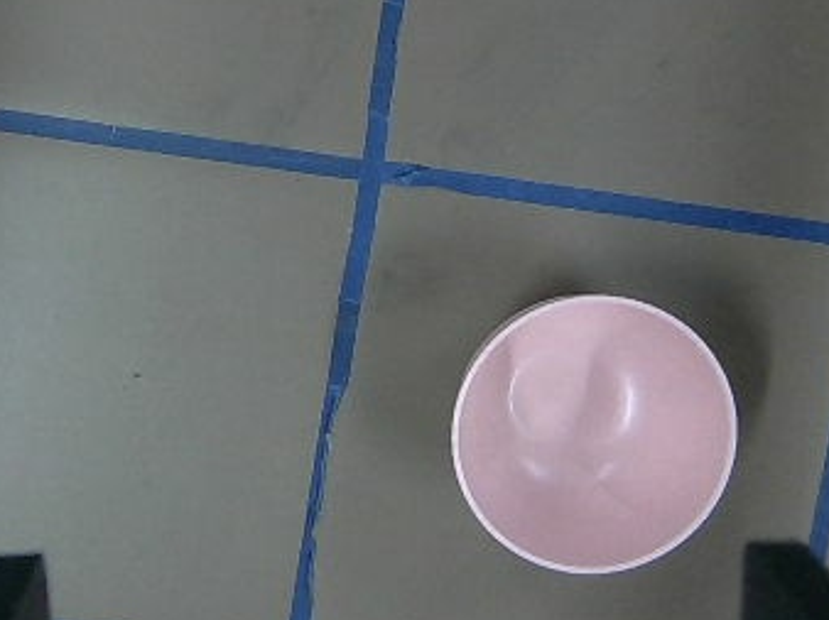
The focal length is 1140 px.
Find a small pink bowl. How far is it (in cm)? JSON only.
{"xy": [597, 408], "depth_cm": 52.8}
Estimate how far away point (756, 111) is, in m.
0.515
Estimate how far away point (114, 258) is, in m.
0.522
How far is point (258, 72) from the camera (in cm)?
51.3
